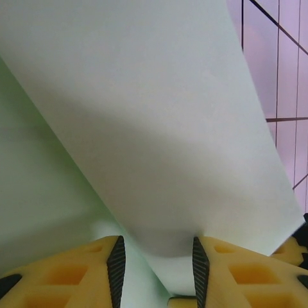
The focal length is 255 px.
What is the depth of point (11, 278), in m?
0.062
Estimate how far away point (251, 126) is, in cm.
9.2
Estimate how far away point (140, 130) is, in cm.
8.0
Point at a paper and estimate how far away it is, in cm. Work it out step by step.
Location: (144, 128)
Edges: (72, 158), (238, 41)
Span in the image = √((238 - 72)² + (158 - 41)²) = 203 px
Physical span ≈ 6.4 cm
Distance = focal length × physical span / span in the image = 255 × 6.4 / 203 = 8.0 cm
